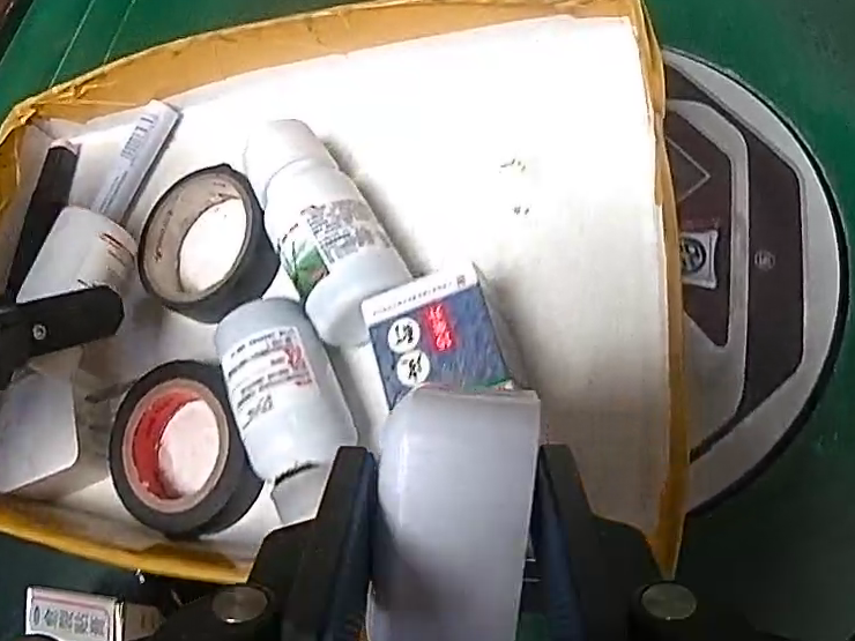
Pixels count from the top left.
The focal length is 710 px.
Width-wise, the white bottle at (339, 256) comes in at 0.03 meters.
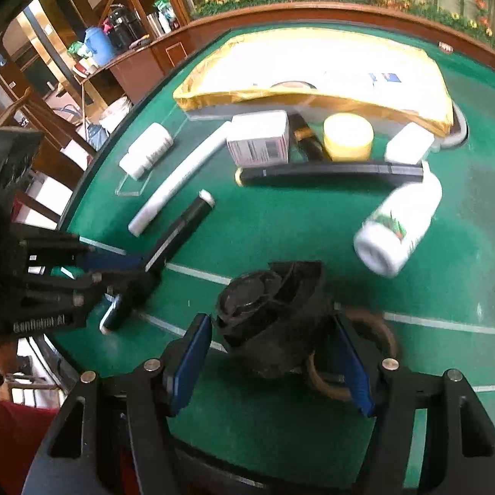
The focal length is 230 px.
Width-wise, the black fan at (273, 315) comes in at 0.05 meters.
